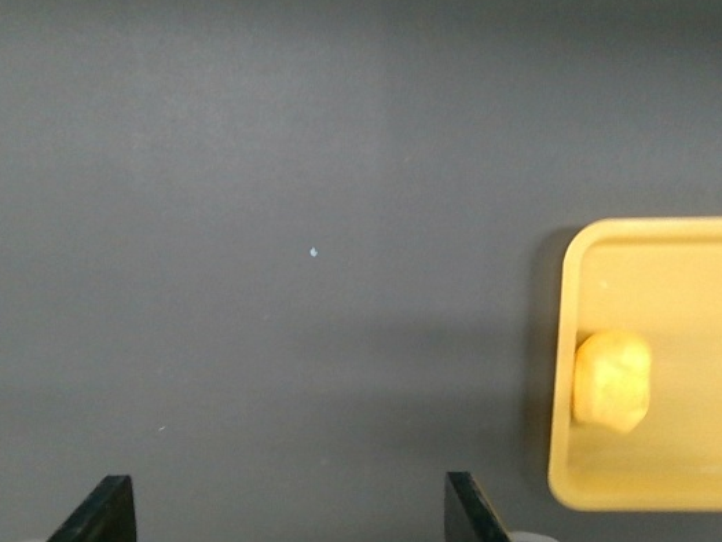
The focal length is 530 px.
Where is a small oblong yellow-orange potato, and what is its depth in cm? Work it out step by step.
Location: (612, 363)
Endpoints: (608, 427), (615, 330)
Size in pixels = √((615 - 608)² + (427 - 330)²) = 97 px
Actual size ≈ 8.3 cm
Distance from the camera = focal length × actual size / size in pixels = 530 × 8.3 / 97 = 45.4 cm
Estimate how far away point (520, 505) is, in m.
0.516
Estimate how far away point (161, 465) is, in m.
0.520
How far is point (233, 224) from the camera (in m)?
0.476
